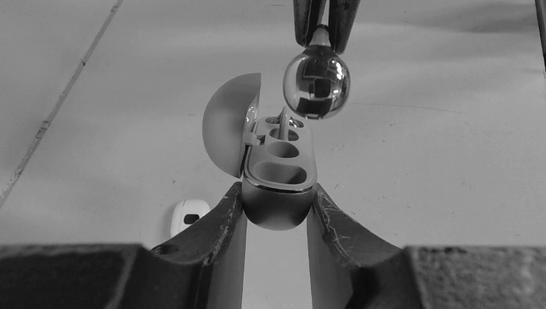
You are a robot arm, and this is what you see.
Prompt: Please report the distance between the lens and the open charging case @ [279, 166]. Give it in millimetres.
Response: 117 mm

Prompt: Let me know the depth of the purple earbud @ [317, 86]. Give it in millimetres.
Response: 81 mm

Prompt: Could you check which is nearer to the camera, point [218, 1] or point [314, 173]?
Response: point [314, 173]

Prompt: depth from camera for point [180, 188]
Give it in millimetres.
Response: 420 mm

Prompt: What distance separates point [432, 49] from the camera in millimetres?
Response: 437 mm

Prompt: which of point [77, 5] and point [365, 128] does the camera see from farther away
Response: point [77, 5]

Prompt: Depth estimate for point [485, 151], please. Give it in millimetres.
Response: 362 mm

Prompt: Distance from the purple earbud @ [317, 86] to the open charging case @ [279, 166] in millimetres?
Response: 43 mm

